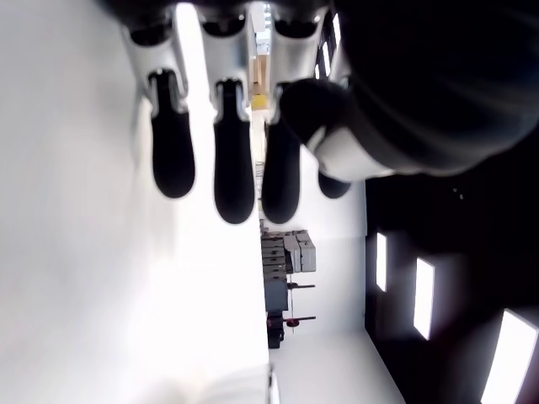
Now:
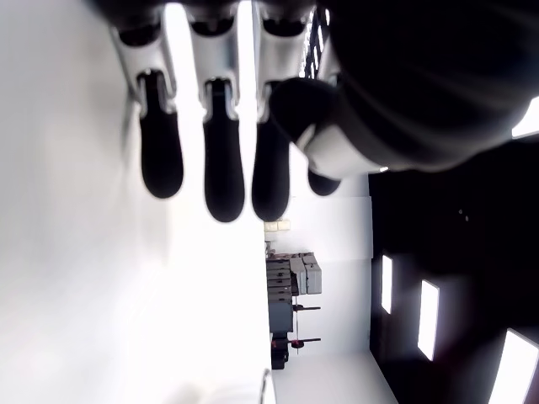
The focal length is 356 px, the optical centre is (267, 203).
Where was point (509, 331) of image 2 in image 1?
[506, 311]
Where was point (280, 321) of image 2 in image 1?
[275, 300]
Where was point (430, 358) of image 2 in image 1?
[426, 337]
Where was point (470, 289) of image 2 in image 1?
[466, 267]
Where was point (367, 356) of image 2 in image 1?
[363, 335]
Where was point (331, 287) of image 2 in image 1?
[325, 265]
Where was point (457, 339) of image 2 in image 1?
[454, 318]
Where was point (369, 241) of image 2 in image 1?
[363, 218]
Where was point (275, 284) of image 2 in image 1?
[270, 262]
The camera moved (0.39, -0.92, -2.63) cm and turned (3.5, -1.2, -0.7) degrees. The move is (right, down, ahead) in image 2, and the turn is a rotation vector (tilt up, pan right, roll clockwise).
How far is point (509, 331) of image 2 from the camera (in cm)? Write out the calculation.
Match in image 1: (506, 311)
Lens distortion: too large to triangulate
Depth ~ 152.7 cm
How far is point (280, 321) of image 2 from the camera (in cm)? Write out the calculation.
Match in image 1: (275, 300)
Lens distortion: too large to triangulate
Depth ~ 287.6 cm
